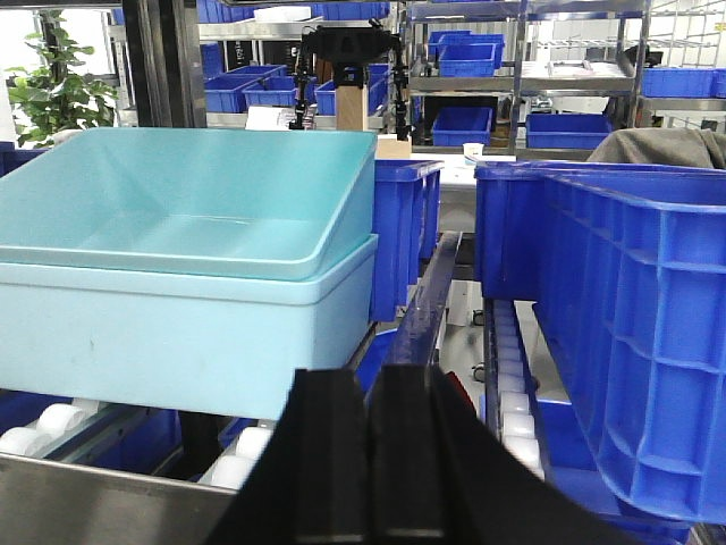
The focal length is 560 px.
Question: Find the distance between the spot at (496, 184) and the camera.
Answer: 28.0 inches

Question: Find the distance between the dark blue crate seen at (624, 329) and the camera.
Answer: 12.6 inches

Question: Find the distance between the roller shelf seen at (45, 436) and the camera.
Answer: 15.5 inches

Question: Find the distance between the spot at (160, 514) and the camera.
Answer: 11.1 inches

